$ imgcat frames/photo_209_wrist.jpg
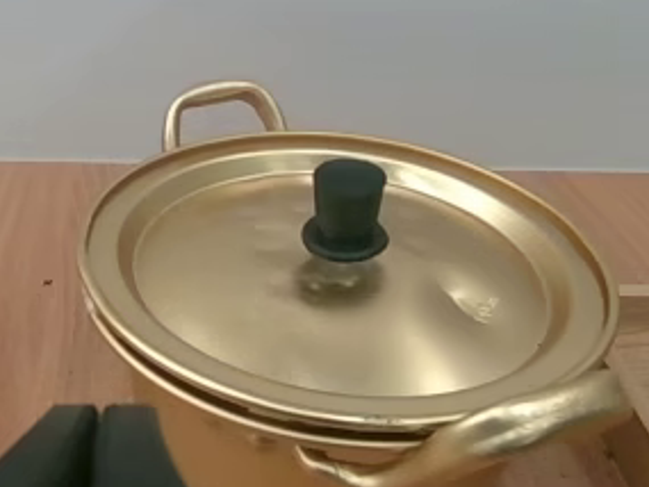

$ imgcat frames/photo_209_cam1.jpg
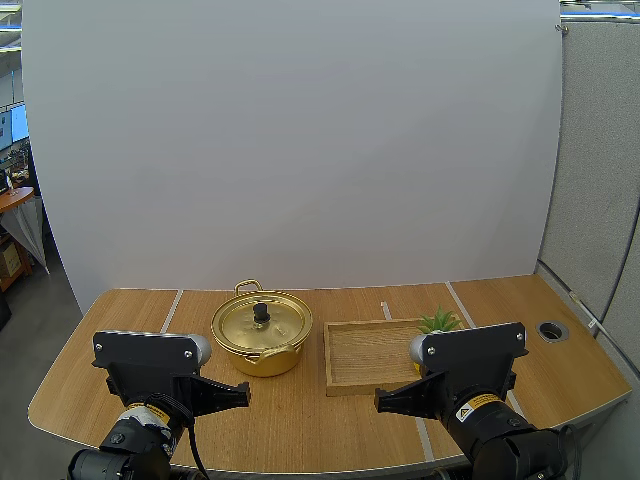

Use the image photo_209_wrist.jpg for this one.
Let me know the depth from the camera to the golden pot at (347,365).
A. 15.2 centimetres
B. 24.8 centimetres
B. 24.8 centimetres
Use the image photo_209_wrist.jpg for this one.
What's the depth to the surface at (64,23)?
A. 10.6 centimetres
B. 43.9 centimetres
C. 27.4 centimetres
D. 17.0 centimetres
B. 43.9 centimetres
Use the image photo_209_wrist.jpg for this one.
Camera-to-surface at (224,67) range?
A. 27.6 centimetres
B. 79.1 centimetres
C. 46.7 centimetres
C. 46.7 centimetres
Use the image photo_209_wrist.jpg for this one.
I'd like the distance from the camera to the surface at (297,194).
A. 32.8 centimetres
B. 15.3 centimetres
A. 32.8 centimetres
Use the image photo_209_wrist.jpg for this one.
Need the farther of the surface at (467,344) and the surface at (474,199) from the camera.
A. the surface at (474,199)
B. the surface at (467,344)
A. the surface at (474,199)
